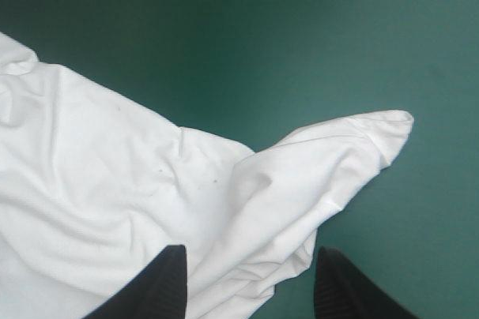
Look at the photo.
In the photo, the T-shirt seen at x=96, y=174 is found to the left of the gripper.
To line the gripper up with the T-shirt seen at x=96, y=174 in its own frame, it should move 15 centimetres left and 7 centimetres down.
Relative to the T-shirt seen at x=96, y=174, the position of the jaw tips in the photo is lower.
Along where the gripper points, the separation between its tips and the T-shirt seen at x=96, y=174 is 25 centimetres.
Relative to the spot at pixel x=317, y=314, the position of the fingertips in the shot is higher.
